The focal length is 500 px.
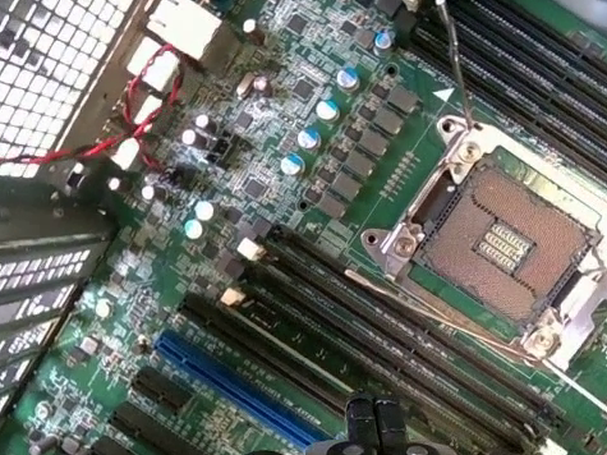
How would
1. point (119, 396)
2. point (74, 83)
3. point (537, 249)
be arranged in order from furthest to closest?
point (119, 396), point (537, 249), point (74, 83)

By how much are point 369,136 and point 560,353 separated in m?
0.12

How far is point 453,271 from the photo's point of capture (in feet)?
0.68

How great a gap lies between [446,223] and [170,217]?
0.389 ft

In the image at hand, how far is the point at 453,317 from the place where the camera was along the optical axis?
207mm

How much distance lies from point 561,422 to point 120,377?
0.19 m

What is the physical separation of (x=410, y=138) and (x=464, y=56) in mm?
39

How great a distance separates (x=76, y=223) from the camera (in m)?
0.21

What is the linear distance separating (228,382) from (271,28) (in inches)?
5.90

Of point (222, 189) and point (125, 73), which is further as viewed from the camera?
point (222, 189)

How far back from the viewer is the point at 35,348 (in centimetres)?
22.6

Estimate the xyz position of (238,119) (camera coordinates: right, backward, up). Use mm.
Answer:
(-27, -218, 45)

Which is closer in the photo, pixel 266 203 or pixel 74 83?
pixel 74 83

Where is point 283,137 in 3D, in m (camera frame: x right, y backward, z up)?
(-0.008, -0.216, 0.038)

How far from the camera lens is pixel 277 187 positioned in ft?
0.71

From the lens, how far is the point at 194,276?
0.736ft

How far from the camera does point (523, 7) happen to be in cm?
20.0

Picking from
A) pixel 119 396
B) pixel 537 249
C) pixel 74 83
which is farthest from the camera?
pixel 119 396

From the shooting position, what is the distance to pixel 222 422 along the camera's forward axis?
22.5 cm

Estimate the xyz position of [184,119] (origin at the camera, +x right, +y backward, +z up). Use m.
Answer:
(-0.050, -0.221, 0.046)

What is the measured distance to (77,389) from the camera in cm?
23.4

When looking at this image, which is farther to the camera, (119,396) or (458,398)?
(119,396)

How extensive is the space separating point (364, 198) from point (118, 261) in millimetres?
113
